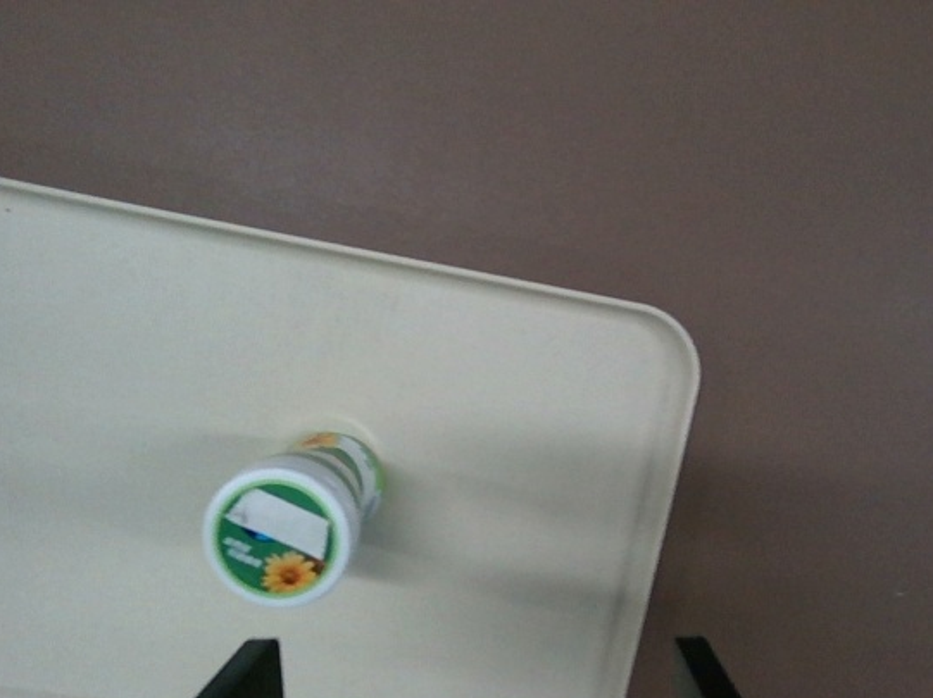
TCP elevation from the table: 18 cm
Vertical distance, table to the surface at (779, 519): 0 cm
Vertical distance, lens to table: 33 cm
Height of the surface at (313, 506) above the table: 10 cm
